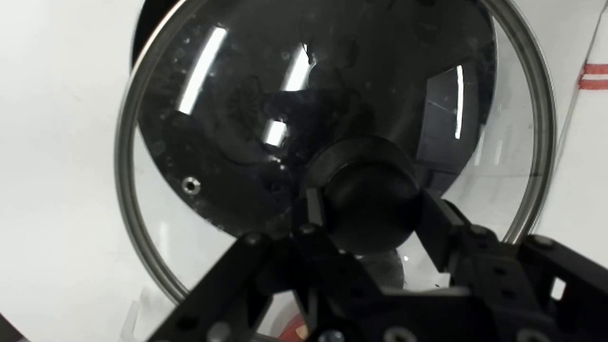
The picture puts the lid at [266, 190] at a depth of 8.1 in.
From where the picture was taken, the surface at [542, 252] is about 4.5 in away.
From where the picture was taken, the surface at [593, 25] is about 12.6 in away.
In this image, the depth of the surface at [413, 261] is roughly 16.5 in.
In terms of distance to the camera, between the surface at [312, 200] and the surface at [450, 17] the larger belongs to the surface at [450, 17].
